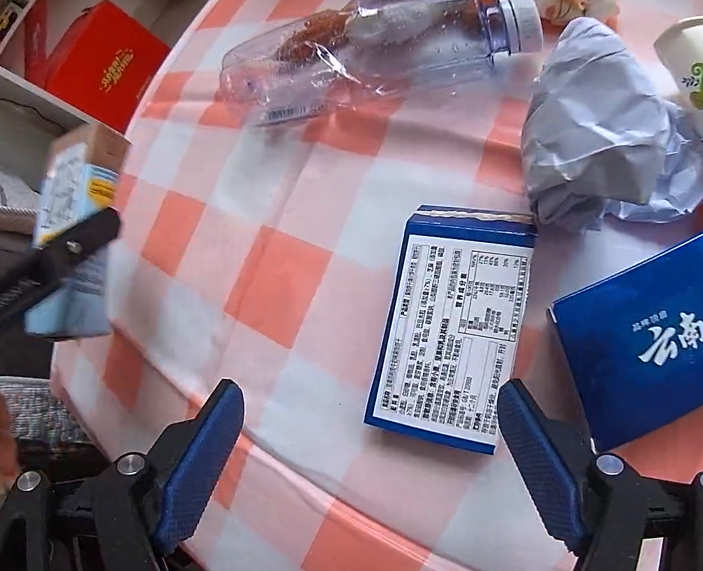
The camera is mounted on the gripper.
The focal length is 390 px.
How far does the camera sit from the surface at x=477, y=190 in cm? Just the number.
17.8
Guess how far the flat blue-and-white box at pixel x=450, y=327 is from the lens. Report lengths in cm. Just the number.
15.4
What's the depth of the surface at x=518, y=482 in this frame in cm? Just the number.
14.4
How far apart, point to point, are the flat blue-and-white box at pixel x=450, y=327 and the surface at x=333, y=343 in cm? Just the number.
6.5
